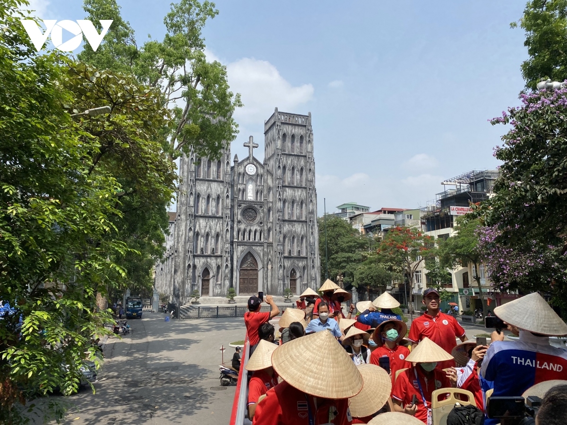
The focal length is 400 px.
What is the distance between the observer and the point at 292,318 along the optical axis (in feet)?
22.5

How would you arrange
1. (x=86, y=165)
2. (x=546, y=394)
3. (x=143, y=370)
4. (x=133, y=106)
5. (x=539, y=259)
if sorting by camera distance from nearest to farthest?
(x=546, y=394) < (x=86, y=165) < (x=133, y=106) < (x=143, y=370) < (x=539, y=259)

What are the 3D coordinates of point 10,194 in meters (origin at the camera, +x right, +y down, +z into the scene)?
(-3.16, -0.21, 4.62)

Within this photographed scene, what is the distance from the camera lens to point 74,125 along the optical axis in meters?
5.59

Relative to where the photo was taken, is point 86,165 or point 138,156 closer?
point 86,165

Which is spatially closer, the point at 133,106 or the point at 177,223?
the point at 133,106

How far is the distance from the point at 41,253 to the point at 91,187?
4.90 ft

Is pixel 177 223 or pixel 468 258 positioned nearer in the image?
pixel 468 258

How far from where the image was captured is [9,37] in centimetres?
503

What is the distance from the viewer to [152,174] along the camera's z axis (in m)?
9.62

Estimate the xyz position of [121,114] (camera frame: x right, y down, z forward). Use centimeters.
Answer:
(-349, -211, 858)

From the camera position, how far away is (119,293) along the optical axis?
39.2m

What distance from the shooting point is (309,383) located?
2.43 metres

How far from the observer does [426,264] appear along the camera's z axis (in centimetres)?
3291

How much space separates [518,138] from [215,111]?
1274 centimetres

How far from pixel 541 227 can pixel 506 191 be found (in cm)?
115

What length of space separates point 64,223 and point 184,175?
37414 millimetres

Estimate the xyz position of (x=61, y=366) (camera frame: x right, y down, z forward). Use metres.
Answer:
(-2.76, 1.92, 4.95)

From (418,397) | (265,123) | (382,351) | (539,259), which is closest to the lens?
(418,397)

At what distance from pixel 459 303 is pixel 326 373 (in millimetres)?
36613

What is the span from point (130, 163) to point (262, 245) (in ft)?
114

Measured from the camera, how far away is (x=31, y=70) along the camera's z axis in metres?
4.67

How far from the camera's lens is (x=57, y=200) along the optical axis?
5223mm
